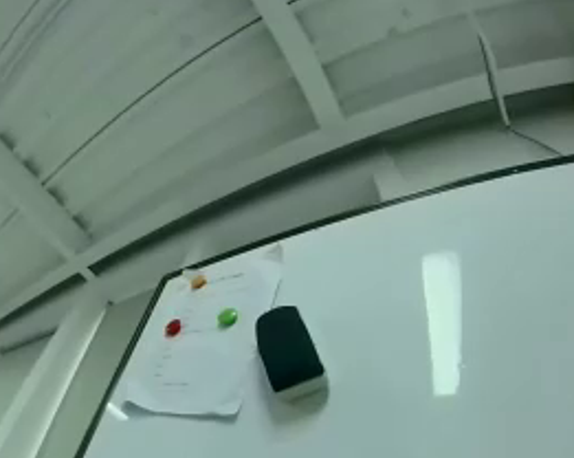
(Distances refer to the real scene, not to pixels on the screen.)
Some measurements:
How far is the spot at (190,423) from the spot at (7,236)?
About 2.67 meters.
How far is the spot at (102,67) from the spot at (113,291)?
About 1.31 meters.
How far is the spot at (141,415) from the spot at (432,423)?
About 0.33 meters.
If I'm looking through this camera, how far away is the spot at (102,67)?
Looks like 1.53 meters.
